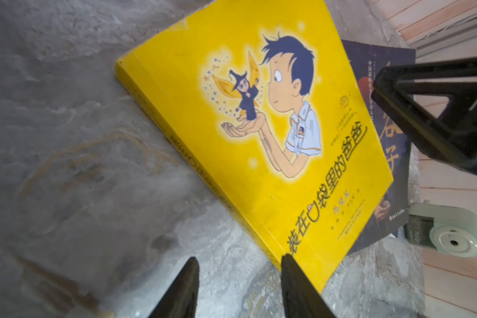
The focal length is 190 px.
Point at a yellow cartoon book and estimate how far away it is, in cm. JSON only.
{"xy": [242, 81], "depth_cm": 11.3}
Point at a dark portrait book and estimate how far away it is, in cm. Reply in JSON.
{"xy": [370, 57], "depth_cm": 20.3}
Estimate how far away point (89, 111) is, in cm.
8.7
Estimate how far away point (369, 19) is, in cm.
28.0
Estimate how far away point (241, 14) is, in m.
0.109
